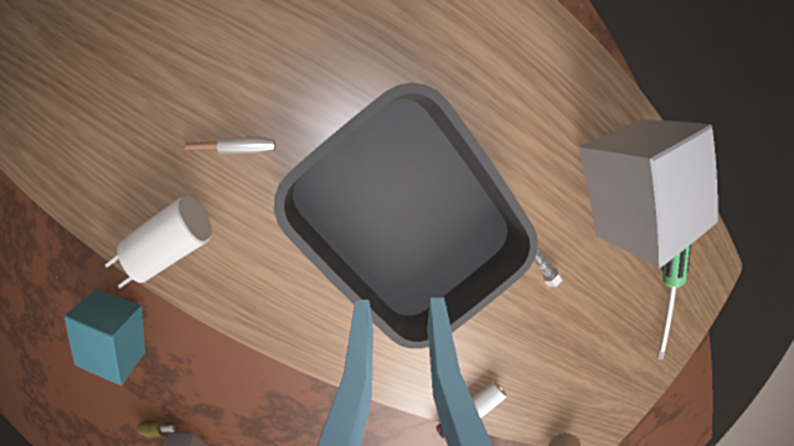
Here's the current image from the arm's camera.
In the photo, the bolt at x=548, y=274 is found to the right of the gripper.
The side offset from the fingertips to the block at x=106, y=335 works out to fifteen centimetres left.
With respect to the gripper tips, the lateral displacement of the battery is five centimetres right.
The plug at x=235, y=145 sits ten centimetres from the gripper's fingertips.
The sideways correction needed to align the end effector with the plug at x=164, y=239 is ten centimetres left.
